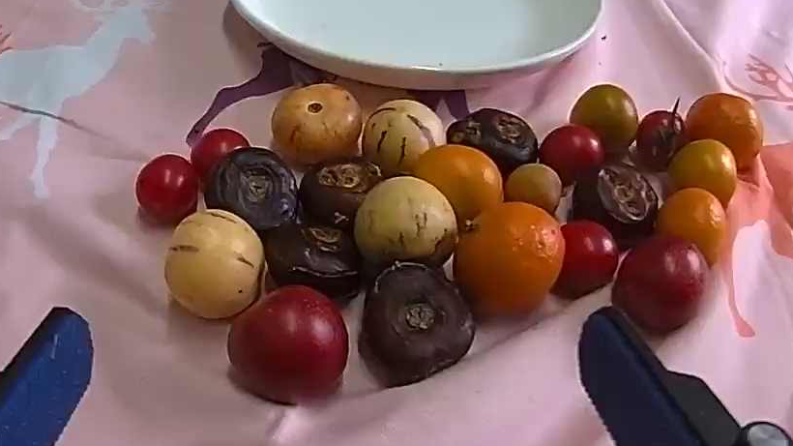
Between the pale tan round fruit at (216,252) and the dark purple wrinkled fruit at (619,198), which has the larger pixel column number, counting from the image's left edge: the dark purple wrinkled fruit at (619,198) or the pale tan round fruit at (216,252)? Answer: The dark purple wrinkled fruit
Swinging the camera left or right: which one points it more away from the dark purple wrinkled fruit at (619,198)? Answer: Left
